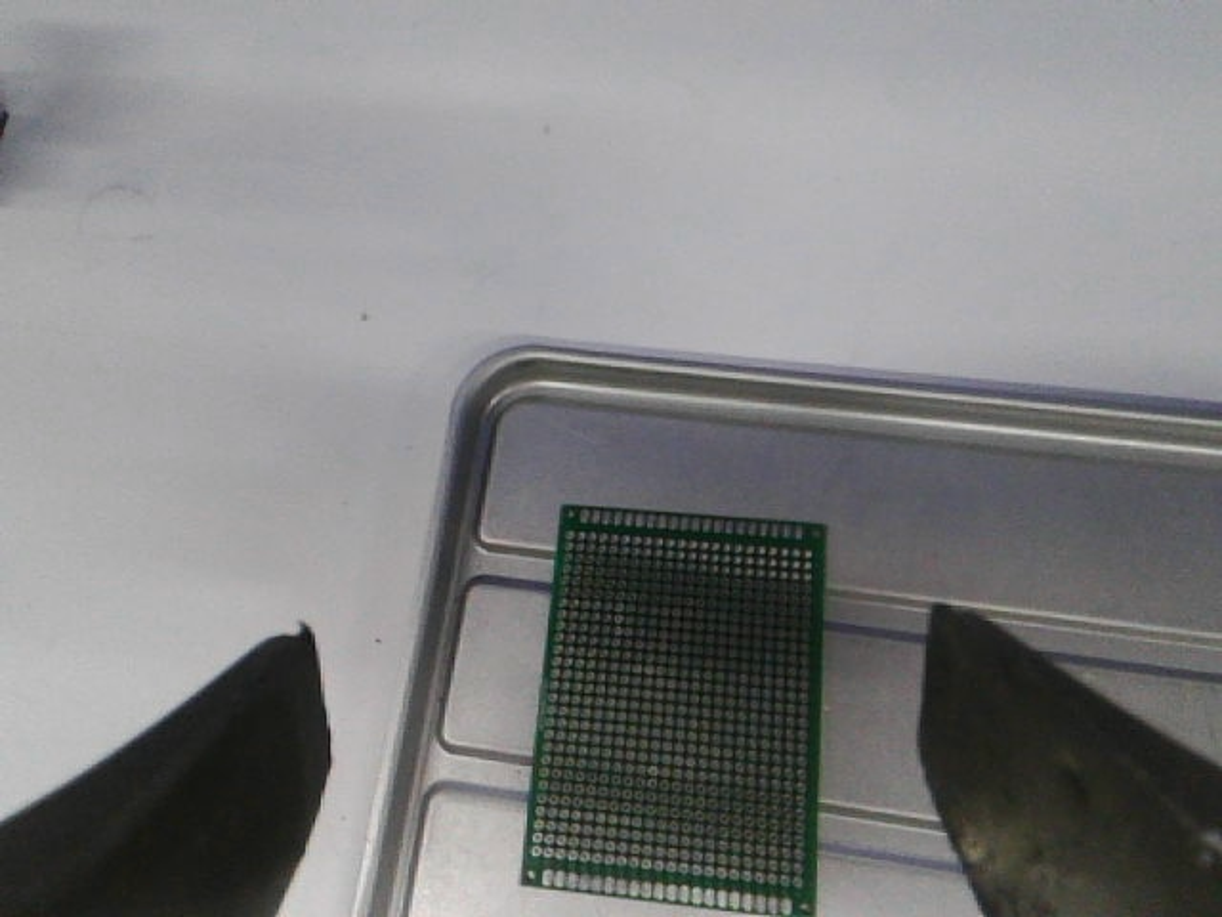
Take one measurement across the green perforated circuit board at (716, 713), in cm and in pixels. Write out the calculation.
Real size ≈ 5.9 cm
Endpoints: (541, 700), (819, 721)
Size in pixels = √((819 - 541)² + (721 - 700)²) = 279 px
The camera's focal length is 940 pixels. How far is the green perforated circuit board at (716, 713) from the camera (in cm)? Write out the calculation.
Distance from the camera = focal length × real size / size in pixels = 940 × 5.9 / 279 = 19.9 cm
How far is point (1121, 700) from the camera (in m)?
0.198
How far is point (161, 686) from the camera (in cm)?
21.7
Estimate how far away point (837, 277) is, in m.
0.233
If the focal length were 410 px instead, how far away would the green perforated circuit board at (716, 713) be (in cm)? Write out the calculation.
Distance from the camera = focal length × real size / size in pixels = 410 × 5.9 / 279 = 8.7 cm
